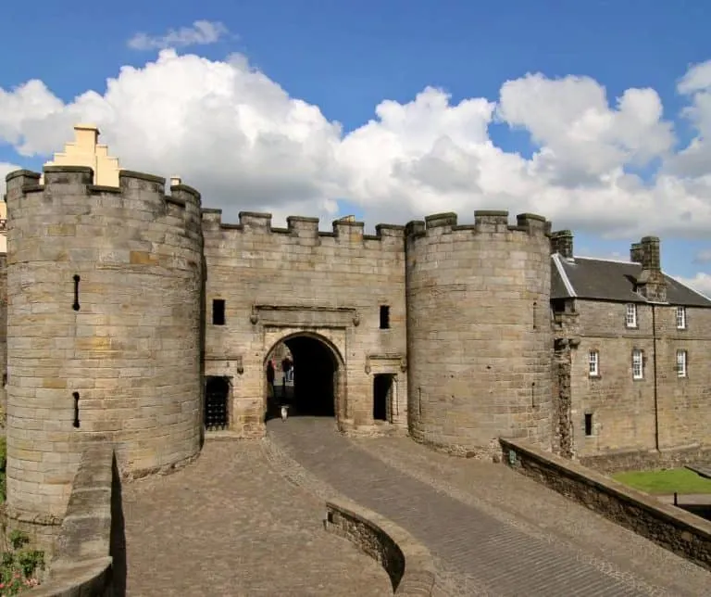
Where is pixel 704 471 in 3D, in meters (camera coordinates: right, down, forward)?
(15.62, 7.74, 27.05)

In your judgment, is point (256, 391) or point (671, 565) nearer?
point (671, 565)

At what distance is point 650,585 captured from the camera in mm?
10984

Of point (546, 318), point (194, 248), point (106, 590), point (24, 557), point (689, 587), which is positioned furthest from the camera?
point (546, 318)

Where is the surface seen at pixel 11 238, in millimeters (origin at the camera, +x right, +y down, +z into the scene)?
(-8277, -1437, 14523)

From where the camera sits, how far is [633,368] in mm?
27141

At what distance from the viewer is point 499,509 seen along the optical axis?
14008 millimetres

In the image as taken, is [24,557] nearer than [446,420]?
Yes

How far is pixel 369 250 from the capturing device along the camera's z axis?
20250 mm

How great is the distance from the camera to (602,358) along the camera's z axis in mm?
25875

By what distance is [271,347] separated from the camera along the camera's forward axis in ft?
61.7

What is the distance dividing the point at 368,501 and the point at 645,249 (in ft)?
72.0

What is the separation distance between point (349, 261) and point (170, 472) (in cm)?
867

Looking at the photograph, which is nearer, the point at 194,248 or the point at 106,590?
the point at 106,590

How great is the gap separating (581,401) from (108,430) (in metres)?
19.0

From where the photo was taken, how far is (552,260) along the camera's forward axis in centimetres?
2788

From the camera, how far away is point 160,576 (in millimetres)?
10016

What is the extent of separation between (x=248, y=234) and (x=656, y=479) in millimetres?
19773

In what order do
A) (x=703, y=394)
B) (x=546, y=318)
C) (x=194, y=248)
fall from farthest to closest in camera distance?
1. (x=703, y=394)
2. (x=546, y=318)
3. (x=194, y=248)

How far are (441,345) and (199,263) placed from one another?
7.69 meters

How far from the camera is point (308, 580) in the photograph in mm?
10062

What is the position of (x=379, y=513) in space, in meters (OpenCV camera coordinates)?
(0.52, 4.69, 13.22)

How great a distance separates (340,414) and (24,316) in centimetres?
986
